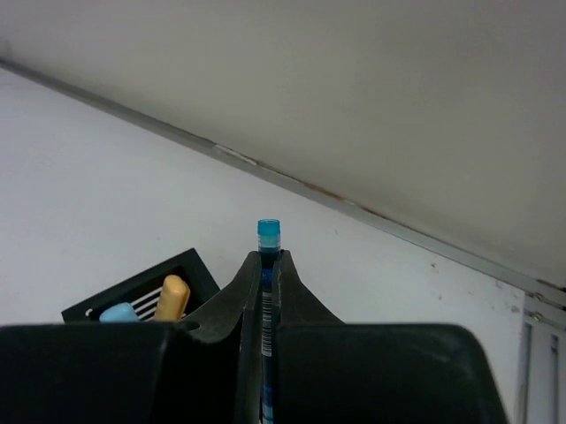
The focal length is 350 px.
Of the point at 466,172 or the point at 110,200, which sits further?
the point at 110,200

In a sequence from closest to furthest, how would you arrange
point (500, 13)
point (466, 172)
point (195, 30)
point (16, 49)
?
point (500, 13)
point (466, 172)
point (195, 30)
point (16, 49)

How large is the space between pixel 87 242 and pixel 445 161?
452mm

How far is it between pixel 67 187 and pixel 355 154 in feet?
1.345

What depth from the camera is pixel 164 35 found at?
1.583 feet

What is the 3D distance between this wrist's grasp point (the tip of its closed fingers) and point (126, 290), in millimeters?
168

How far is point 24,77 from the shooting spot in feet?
2.221

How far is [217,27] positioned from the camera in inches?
17.08

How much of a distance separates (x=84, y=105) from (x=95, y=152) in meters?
0.142

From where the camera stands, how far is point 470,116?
0.362m

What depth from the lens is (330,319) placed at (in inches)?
3.17

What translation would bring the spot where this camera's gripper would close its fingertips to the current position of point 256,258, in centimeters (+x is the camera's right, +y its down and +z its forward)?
(-0.6, -0.3, -1.7)

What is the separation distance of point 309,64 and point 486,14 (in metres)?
0.184

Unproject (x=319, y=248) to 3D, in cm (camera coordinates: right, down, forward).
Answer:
(4.5, 4.4, 45.1)

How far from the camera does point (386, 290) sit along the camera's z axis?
0.418 m

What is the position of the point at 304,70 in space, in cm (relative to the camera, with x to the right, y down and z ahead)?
(2.4, -17.3, 41.8)

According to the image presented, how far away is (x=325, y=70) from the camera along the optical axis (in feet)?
1.327

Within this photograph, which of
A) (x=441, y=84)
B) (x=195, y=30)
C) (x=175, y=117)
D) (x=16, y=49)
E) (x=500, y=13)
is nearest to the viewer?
(x=500, y=13)

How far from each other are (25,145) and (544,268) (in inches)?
30.42

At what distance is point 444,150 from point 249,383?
402 millimetres

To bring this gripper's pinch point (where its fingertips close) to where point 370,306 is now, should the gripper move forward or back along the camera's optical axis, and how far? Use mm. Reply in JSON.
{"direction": "forward", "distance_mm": 254}

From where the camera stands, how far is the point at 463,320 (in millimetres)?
397

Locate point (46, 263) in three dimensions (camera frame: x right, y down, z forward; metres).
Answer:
(-0.288, 0.059, 0.417)

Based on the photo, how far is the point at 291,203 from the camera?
1.637ft

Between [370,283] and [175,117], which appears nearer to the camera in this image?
[370,283]

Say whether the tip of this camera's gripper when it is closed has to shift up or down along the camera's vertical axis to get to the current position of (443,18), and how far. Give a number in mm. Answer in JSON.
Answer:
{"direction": "up", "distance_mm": 199}

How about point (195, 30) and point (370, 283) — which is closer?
point (370, 283)
